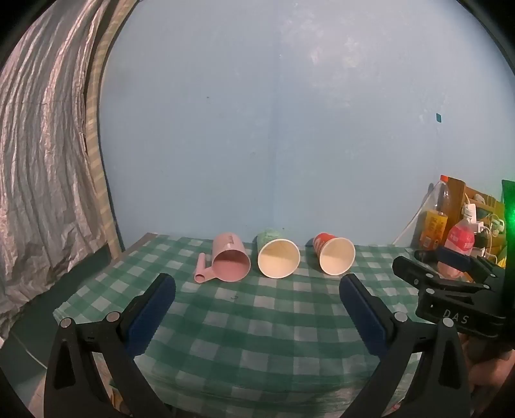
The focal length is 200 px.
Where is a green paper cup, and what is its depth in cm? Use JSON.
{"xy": [277, 256], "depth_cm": 42.3}
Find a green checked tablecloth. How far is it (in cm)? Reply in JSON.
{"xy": [244, 322], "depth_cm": 27.8}
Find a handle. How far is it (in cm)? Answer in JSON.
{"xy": [201, 268], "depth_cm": 37.9}
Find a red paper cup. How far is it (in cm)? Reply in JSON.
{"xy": [334, 255], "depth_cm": 42.3}
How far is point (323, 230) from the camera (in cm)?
53.9
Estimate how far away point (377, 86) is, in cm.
38.9
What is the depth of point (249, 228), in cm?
54.4
